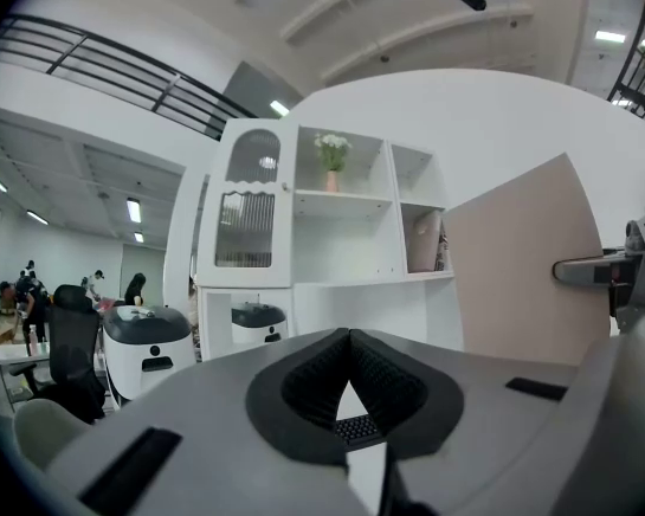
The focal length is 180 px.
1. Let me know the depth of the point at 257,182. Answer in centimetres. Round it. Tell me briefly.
56 cm.
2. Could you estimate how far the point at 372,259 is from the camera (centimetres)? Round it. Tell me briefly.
84 cm.
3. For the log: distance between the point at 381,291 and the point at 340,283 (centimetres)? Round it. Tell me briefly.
Around 55 cm.
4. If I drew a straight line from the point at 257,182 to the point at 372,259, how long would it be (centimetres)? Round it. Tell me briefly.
Best guess: 60 cm.
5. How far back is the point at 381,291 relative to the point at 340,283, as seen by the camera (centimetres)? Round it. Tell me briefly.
Something like 45 cm.
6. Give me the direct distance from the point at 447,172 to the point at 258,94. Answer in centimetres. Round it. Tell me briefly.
About 354 cm.
